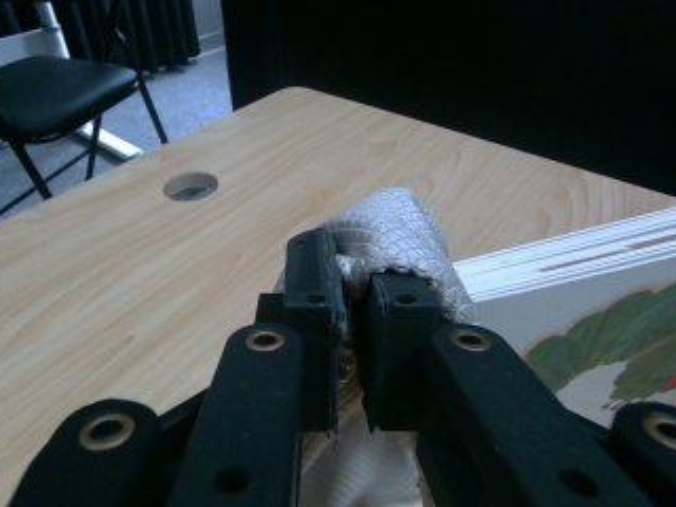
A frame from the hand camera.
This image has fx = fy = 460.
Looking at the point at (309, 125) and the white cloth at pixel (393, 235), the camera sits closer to the white cloth at pixel (393, 235).
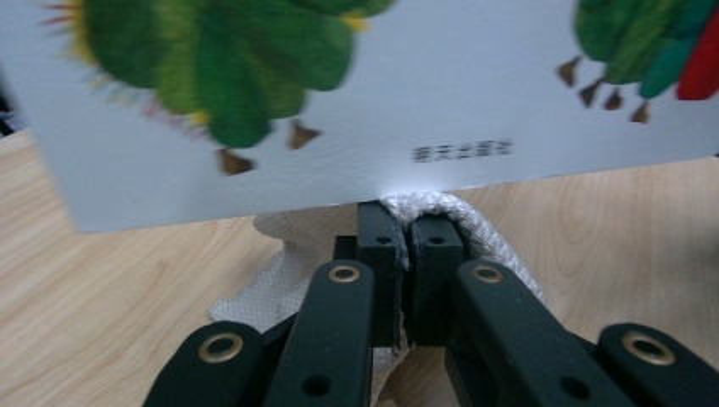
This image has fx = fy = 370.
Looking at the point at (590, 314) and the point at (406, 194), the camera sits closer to the point at (406, 194).
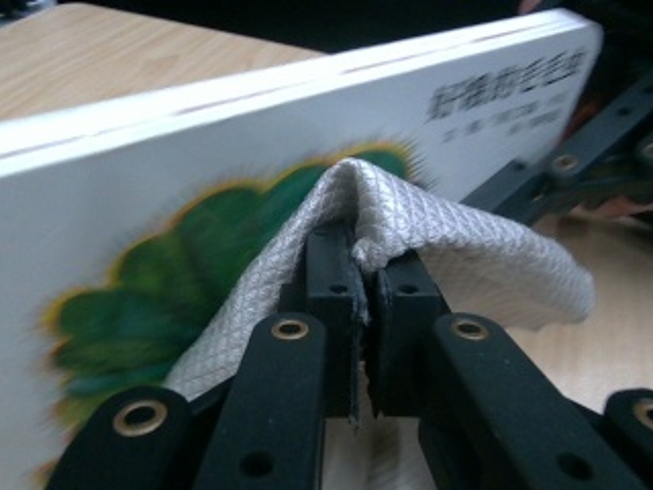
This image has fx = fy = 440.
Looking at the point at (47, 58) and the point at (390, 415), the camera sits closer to the point at (390, 415).
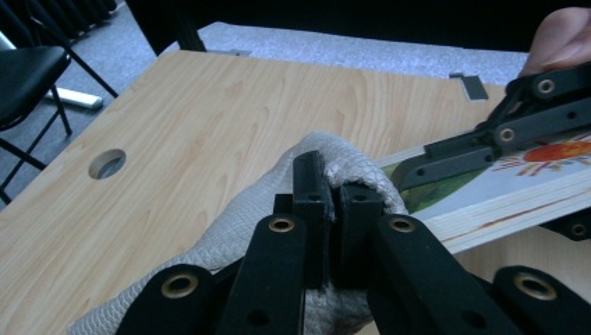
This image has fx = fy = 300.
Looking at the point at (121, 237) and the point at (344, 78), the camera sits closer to the point at (121, 237).
